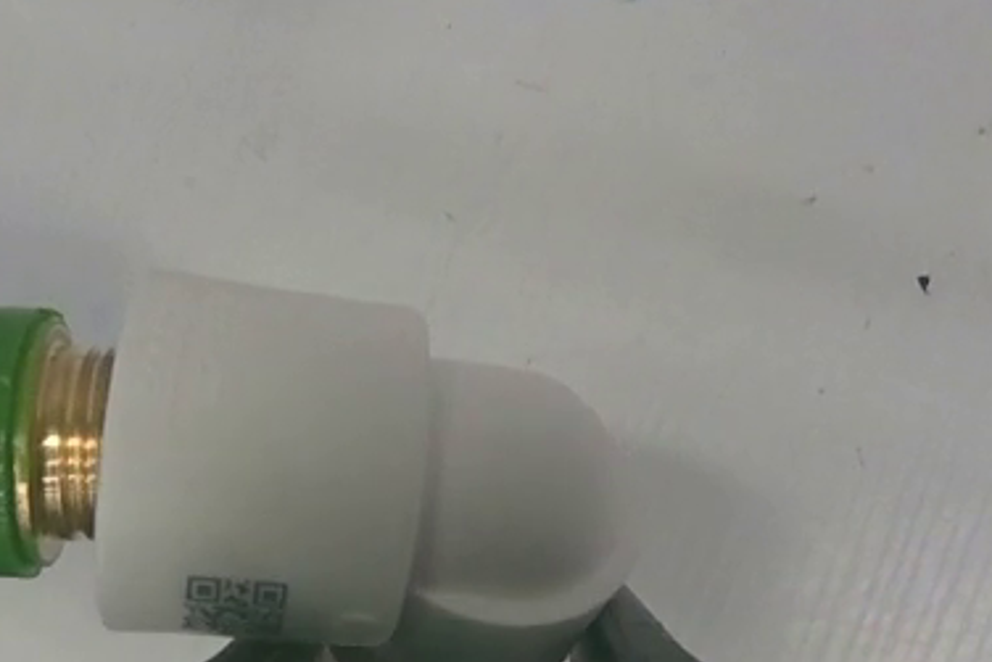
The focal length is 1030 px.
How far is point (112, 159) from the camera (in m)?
0.328
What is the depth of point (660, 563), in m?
0.274
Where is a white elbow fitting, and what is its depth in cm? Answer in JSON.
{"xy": [317, 483], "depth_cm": 10.3}
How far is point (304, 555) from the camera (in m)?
0.104
